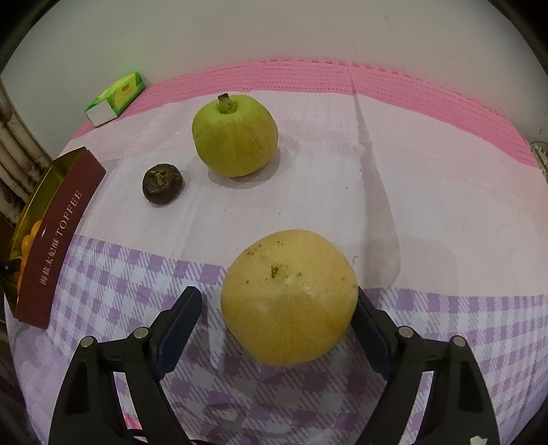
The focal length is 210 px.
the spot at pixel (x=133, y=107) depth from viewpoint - 0.312 m
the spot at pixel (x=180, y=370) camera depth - 0.102 m
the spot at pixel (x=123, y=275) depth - 0.137 m
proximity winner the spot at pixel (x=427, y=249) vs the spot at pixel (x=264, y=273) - The spot at pixel (x=264, y=273)
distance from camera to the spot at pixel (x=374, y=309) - 0.083 m
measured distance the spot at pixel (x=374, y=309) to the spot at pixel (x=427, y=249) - 0.078 m
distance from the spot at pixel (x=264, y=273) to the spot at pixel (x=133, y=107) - 0.463 m
